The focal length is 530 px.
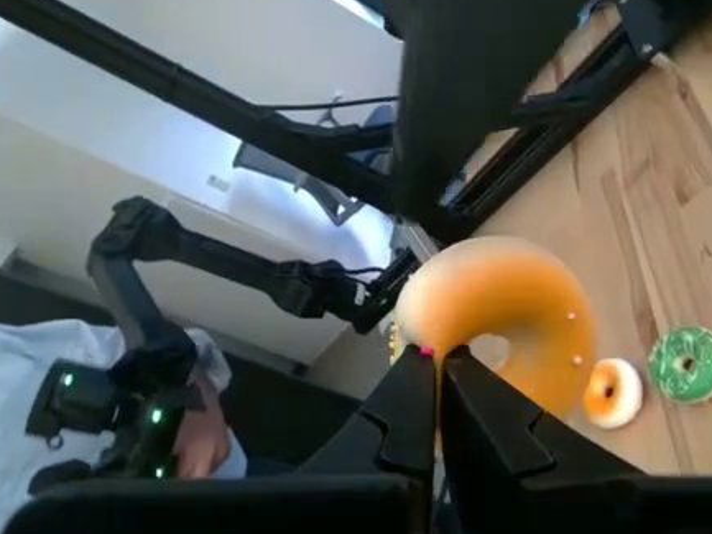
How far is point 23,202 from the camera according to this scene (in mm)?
2989

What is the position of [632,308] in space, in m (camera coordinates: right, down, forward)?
(0.213, 0.032, 0.396)

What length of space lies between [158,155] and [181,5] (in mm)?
762

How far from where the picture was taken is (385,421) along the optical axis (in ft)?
0.23

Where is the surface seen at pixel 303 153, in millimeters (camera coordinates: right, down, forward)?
(-61, -135, 642)

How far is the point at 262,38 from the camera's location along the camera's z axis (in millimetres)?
2864

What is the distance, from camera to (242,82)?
2.99m

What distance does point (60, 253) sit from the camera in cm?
322.8

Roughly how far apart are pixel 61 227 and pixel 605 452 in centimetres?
347.8

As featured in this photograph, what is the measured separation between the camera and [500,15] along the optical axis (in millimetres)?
85

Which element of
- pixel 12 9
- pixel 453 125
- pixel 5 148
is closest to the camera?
pixel 453 125

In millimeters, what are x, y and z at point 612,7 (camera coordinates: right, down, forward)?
(295, -299, 596)

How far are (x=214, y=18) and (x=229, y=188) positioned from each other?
86.8cm

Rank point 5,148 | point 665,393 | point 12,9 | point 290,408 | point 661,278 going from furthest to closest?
point 5,148, point 290,408, point 12,9, point 661,278, point 665,393

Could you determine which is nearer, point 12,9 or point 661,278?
point 661,278

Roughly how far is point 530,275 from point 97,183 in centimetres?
315.0

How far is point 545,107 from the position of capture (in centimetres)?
55.5

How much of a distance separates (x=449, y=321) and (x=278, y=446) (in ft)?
5.97

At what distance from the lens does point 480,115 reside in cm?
9.1

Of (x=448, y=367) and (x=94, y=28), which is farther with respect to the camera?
(x=94, y=28)

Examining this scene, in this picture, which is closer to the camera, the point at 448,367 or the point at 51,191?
the point at 448,367

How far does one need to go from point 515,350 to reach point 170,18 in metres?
3.12

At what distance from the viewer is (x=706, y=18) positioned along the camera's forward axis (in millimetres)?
454
